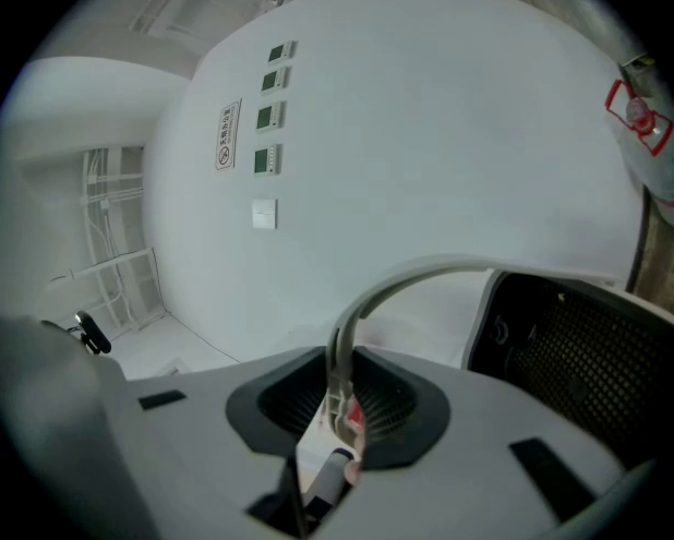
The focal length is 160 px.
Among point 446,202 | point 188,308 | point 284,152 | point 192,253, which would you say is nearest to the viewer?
point 446,202

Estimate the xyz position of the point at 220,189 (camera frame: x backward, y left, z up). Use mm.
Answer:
(-475, 408, 280)

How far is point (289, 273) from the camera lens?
0.469 m

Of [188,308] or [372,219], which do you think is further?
[188,308]

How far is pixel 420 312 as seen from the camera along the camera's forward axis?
1.204 ft

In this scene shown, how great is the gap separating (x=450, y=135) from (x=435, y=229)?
196mm

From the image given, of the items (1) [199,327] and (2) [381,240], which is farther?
(1) [199,327]

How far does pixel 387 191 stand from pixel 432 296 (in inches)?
9.91

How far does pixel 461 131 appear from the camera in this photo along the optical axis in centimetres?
21.6

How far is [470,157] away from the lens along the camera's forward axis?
0.750 ft

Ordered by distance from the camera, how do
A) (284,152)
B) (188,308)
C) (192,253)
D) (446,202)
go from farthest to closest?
(188,308) → (192,253) → (284,152) → (446,202)

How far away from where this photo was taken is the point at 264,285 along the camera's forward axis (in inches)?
20.64

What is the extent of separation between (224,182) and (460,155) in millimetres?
672

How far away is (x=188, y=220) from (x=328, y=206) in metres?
0.739

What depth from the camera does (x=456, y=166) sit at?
9.68 inches

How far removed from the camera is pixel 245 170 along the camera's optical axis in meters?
0.415

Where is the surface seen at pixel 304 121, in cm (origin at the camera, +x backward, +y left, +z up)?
(-31.5, 8.0, 36.0)

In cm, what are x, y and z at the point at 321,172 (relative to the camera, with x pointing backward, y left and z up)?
(-34.6, 3.7, 22.4)

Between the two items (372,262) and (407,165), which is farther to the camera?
(372,262)

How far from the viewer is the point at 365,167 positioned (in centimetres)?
31.1

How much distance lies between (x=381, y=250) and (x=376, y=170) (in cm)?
17.1

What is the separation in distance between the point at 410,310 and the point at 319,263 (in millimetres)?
256

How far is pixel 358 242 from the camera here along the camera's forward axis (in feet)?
1.213
